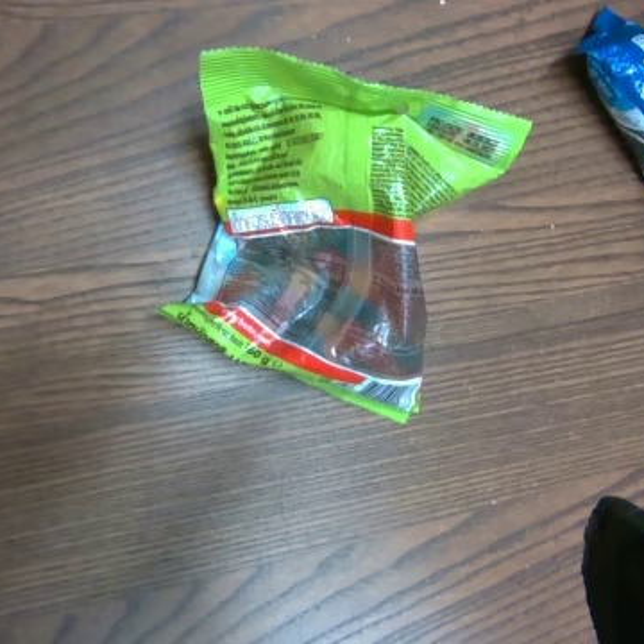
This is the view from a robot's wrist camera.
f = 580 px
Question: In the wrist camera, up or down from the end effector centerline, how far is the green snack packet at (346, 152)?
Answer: Up 0.029m

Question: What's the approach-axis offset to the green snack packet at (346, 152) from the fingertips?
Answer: About 0.184m

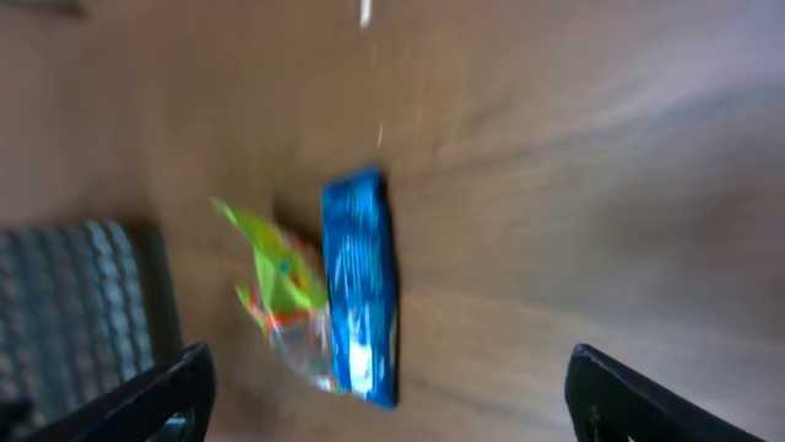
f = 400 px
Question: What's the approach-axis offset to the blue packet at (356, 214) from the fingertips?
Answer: About 0.192m

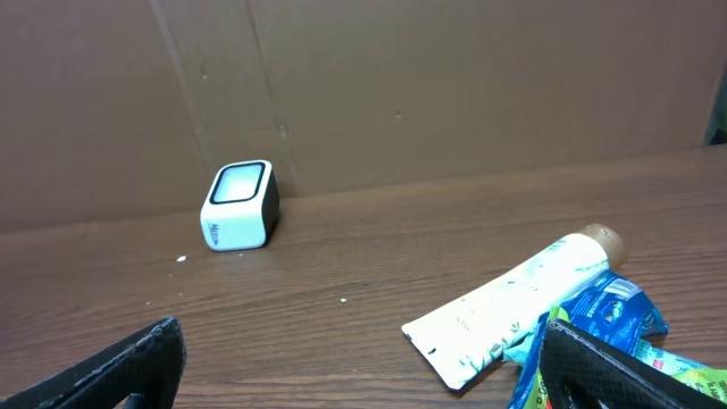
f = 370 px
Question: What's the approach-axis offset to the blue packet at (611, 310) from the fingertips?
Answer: About 0.127m

